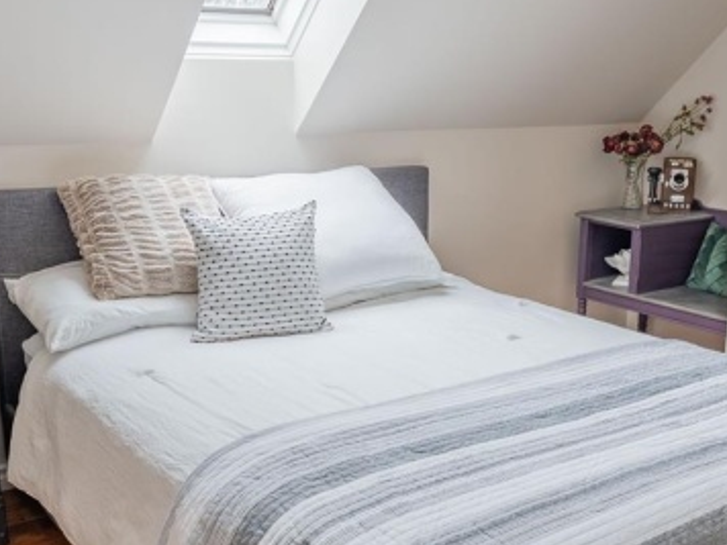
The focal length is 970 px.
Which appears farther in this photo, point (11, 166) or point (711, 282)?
point (711, 282)

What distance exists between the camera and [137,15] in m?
2.65

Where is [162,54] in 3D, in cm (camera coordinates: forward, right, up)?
(281, -57, 62)

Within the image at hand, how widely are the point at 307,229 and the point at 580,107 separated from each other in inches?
65.8

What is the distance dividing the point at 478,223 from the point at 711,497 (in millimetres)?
2355

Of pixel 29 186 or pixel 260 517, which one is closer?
pixel 260 517

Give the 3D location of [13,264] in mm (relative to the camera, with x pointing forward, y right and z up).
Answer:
(2893, -1023, 20)

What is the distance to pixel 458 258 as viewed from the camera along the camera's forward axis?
3882mm

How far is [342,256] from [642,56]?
1.63 metres

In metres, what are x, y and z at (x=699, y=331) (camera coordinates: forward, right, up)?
(3.81, 1.35, -0.24)

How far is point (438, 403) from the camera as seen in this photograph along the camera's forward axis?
206cm

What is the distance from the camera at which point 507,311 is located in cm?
288

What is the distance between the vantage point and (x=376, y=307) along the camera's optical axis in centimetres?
293

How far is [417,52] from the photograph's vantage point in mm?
3241

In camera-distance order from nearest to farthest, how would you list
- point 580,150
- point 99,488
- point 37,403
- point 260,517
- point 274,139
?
1. point 260,517
2. point 99,488
3. point 37,403
4. point 274,139
5. point 580,150

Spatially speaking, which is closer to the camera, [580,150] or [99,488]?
[99,488]

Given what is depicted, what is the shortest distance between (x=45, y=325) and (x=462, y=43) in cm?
164

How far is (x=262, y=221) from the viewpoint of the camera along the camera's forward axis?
9.09 feet

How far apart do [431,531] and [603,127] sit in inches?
118

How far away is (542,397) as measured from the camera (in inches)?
82.2

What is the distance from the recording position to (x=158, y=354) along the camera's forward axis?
8.05ft

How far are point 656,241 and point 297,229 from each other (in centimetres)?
162

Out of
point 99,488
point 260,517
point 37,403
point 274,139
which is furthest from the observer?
point 274,139
